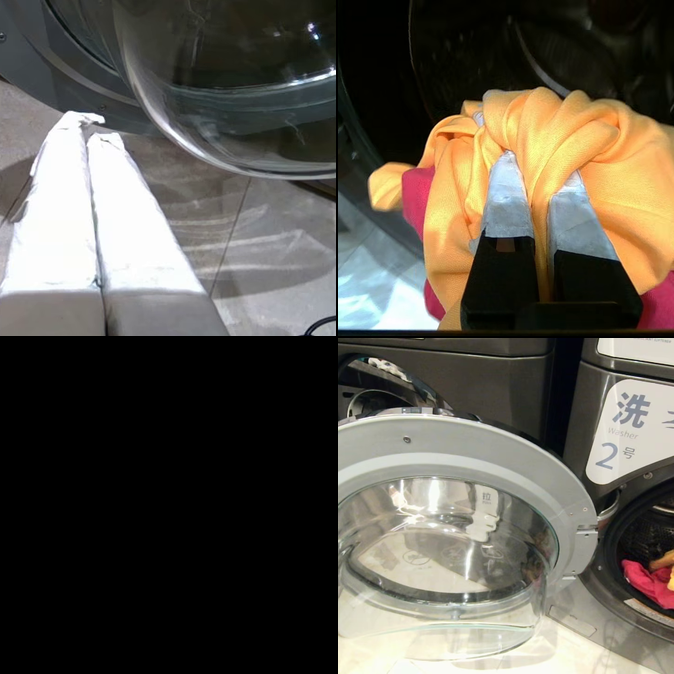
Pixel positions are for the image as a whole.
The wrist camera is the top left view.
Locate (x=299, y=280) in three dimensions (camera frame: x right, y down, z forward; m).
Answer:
(0.199, 0.177, 0.868)

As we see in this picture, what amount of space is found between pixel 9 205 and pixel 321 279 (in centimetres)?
51.4

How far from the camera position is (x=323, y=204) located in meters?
0.95

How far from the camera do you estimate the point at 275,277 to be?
0.86 m

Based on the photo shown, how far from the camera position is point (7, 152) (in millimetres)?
875

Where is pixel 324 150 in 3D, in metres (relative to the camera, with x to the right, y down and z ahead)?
(0.113, -0.014, 0.420)

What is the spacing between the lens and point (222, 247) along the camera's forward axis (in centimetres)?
86.8

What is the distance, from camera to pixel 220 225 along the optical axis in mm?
888

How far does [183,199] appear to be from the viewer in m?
0.90

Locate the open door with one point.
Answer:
[277, 39]

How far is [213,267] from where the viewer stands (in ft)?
2.78

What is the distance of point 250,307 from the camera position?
0.83 meters
